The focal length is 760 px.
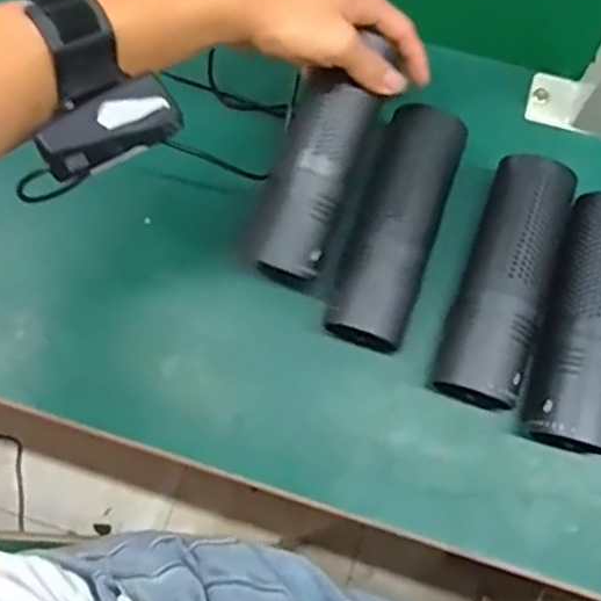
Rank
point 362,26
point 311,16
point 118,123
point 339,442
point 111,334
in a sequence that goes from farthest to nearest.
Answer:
1. point 111,334
2. point 339,442
3. point 362,26
4. point 311,16
5. point 118,123

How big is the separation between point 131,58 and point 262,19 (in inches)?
2.96

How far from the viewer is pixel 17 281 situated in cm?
57.1

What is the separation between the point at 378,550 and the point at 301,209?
76.8 cm

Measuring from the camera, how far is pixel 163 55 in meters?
0.418

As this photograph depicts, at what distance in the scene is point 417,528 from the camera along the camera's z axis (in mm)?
496

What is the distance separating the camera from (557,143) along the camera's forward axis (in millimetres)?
549

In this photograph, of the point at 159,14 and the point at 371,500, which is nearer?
the point at 159,14

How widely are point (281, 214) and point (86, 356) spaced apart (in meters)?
0.205

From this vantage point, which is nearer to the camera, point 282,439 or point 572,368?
point 572,368

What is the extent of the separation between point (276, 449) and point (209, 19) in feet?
0.928

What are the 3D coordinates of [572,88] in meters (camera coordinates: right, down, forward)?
(0.203, -0.158, 0.559)

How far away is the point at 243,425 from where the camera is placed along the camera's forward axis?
539 mm

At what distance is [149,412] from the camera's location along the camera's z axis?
23.00 inches

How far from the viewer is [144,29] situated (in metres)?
0.399

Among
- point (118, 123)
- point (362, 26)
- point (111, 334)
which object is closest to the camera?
point (118, 123)

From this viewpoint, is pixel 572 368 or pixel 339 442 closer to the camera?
pixel 572 368

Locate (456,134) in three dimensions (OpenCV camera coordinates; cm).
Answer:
(11.1, -11.8, 53.4)

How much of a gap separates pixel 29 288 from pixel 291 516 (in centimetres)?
70.4

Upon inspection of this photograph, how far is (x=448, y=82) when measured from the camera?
554mm

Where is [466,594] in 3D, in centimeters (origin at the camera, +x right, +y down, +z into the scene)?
(22.6, 39.9, 105.9)

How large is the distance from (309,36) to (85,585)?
1.104ft

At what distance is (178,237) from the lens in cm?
56.0
